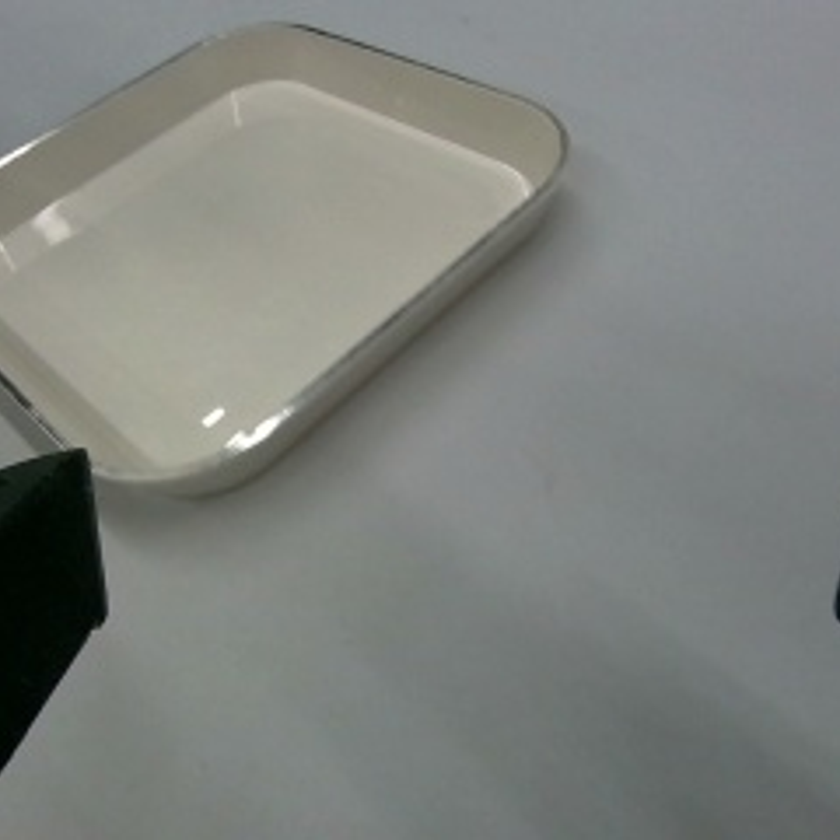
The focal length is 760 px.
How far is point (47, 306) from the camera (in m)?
0.213
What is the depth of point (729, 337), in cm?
17.2
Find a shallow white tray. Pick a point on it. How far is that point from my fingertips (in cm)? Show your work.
Where the fingertips would meet: at (457, 463), depth ≈ 11.2 cm
Shallow white tray: at (201, 253), depth ≈ 21.6 cm
Ahead = object depth - fingertip depth = 21.6 - 11.2 = 10.4 cm
Right of the fingertips ≈ -6.5 cm
Down from the fingertips ≈ -5.4 cm
Distance = √(ahead² + right² + down²) = √(10.4² + (-6.5)² + (-5.4)²) = 13.4 cm
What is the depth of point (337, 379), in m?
0.159
